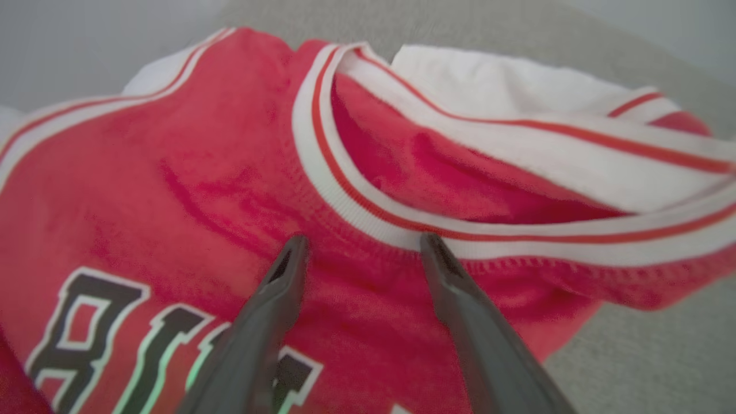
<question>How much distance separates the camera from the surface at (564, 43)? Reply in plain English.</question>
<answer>About 197 mm from the camera.</answer>
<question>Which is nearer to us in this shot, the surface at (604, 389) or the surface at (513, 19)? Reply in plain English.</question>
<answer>Going with the surface at (604, 389).</answer>
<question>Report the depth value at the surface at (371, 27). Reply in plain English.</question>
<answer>Close to 207 mm.</answer>
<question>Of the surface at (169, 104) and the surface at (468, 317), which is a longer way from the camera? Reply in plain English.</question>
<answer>My answer is the surface at (169, 104).</answer>
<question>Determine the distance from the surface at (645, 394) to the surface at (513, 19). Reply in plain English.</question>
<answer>roughly 240 mm</answer>
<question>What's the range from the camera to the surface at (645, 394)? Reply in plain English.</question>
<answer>Depth: 110 mm.</answer>
